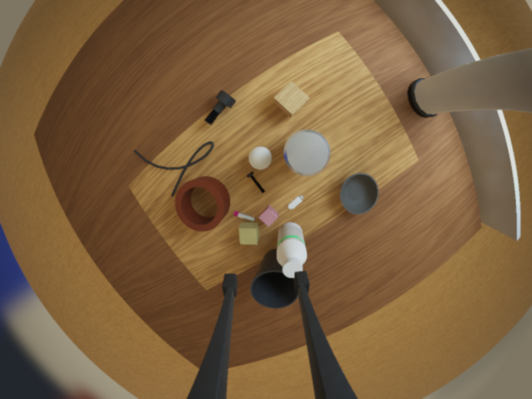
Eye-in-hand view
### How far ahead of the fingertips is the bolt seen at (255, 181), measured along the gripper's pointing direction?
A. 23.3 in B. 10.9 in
B.

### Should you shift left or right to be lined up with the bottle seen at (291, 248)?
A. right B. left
A.

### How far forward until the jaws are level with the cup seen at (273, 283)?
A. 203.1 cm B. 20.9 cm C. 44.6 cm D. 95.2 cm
B.

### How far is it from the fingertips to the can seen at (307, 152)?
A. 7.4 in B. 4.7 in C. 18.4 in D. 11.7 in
A.

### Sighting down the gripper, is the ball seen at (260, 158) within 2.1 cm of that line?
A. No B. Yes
A.

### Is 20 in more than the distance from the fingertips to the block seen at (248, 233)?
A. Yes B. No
A.

